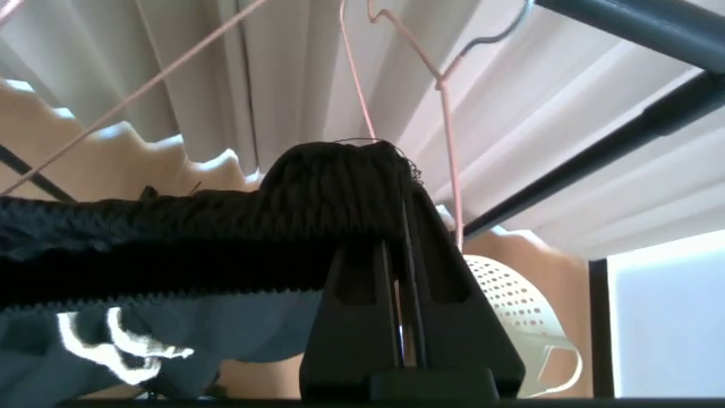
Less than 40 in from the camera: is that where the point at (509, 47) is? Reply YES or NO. YES.
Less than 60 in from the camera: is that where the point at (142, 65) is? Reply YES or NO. YES.
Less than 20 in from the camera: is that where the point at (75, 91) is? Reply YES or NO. NO.
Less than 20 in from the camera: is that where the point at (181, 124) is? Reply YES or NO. NO.
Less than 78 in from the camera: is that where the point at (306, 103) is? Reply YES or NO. YES.
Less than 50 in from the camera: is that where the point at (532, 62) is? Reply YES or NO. YES.
